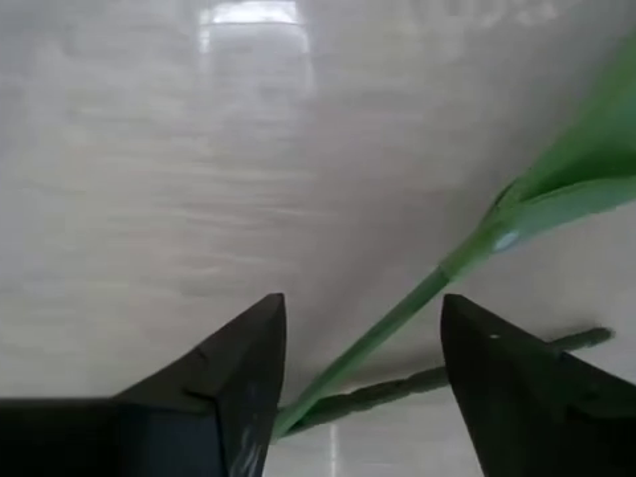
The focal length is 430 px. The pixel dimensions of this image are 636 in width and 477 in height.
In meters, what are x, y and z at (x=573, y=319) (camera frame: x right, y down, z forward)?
(0.070, 0.023, 0.116)

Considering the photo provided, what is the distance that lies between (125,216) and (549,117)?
11.7 cm

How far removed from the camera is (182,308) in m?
0.13

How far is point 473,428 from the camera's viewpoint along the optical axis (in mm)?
85

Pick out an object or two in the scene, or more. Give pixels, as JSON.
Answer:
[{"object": "stem", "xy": [428, 284]}]

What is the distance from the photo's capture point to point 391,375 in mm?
124

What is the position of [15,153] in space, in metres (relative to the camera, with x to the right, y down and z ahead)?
(-0.087, -0.024, 0.123)

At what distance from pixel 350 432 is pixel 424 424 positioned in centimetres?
2.3

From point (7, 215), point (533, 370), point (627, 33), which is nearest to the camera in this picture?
point (533, 370)

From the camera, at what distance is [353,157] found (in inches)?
4.46

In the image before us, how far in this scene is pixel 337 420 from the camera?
0.13m

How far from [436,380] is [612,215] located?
64 millimetres

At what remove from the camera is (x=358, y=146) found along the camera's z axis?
0.11m

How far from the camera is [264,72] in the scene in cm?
11.1

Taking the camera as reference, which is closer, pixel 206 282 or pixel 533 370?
pixel 533 370

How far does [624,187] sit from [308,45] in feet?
0.27

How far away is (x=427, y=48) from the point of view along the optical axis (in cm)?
10.6

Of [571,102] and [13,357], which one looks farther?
[13,357]
